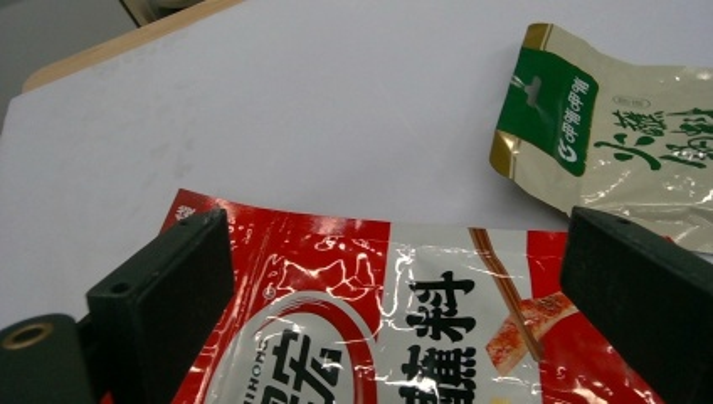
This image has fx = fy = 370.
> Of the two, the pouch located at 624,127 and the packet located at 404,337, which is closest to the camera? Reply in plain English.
Between the pouch located at 624,127 and the packet located at 404,337, the lens is nearest to the packet.
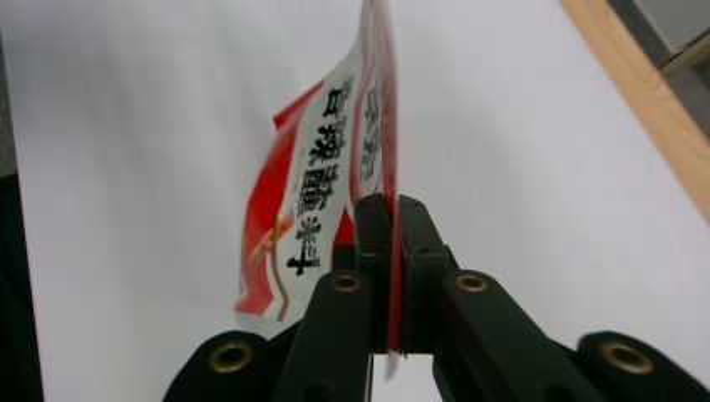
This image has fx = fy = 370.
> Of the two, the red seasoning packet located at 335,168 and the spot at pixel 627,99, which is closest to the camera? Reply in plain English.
Between the red seasoning packet located at 335,168 and the spot at pixel 627,99, the lens is nearest to the red seasoning packet located at 335,168.
